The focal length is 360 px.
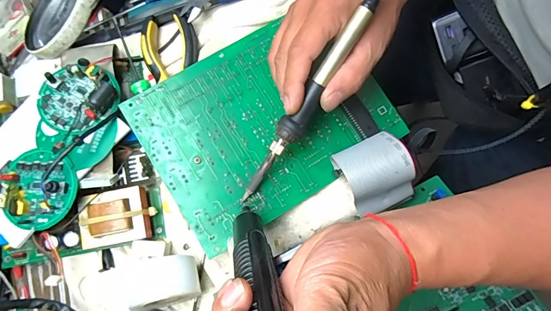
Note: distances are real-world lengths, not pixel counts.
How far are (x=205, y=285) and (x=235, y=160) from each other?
0.387ft

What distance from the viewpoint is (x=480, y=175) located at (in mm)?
459

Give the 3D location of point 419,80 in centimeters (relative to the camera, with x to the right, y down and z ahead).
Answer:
(21.1, -10.9, 54.4)

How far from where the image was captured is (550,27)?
0.31 metres

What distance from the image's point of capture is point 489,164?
18.03 inches

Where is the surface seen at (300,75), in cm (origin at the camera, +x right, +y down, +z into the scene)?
(1.9, -6.1, 28.0)

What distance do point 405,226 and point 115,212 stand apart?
23.9cm

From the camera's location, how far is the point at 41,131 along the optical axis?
0.33 metres

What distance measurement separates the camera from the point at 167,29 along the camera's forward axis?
38.5cm

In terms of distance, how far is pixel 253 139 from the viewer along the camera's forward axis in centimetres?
33.3

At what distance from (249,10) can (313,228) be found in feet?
0.74

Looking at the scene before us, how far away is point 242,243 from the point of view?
24.9 centimetres

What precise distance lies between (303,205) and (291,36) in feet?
0.48

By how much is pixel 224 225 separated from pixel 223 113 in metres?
0.10

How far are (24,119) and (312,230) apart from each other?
29.0cm

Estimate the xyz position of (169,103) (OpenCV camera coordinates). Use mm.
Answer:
(-97, -47, 330)

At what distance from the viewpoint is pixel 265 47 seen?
0.35 metres

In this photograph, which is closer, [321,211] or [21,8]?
[321,211]

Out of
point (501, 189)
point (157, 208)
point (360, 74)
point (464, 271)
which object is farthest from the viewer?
point (157, 208)

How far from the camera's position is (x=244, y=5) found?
0.38 meters

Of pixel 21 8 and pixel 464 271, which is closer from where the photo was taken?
pixel 464 271

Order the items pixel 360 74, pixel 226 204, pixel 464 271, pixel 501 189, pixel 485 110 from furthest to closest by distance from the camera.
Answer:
1. pixel 485 110
2. pixel 226 204
3. pixel 360 74
4. pixel 501 189
5. pixel 464 271

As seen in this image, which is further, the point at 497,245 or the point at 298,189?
the point at 298,189
